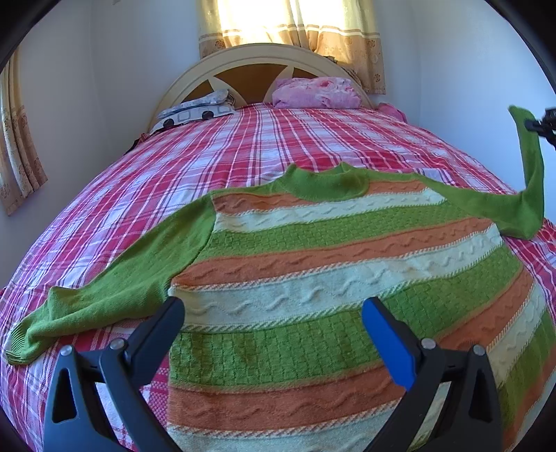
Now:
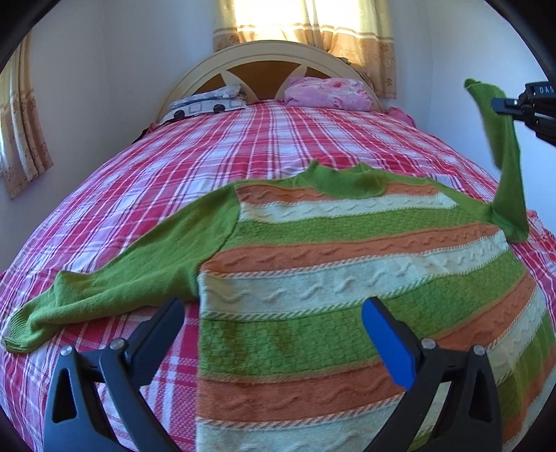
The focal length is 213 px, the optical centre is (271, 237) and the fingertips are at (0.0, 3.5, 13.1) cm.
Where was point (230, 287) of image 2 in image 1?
[198, 300]
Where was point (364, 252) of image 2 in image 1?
[335, 259]
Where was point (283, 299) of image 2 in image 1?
[249, 310]
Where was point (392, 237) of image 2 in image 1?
[369, 240]
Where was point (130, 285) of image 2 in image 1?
[111, 299]
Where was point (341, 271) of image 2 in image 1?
[308, 281]
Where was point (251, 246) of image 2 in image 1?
[221, 257]
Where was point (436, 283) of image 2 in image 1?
[414, 289]
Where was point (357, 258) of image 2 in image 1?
[326, 266]
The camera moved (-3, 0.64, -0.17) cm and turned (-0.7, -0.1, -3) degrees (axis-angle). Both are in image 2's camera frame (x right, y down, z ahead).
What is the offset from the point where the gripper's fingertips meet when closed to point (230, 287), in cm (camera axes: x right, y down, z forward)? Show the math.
Match in image 1: (198, 300)
Lens distortion: too large to triangulate
Estimated depth ≈ 16.7 cm
Right of the camera ≈ -3.3 cm
Down from the camera ≈ 4.1 cm
Offset = (right, down, depth) - fingertips = (-3.3, 4.1, 16.7) - (0.0, 3.5, 13.1) = (-3.3, 0.6, 3.6) cm
Between the fingers? no
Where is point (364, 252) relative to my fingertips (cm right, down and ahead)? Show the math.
Match in image 1: (335, 259)
Lens distortion: too large to triangulate
Estimated depth ≈ 18.5 cm
Right of the camera ≈ 8.7 cm
Down from the camera ≈ 1.4 cm
Offset = (right, down, depth) - fingertips = (8.7, 1.4, 18.5) - (0.0, 3.5, 13.1) = (8.7, -2.1, 5.4) cm
Between the fingers? no
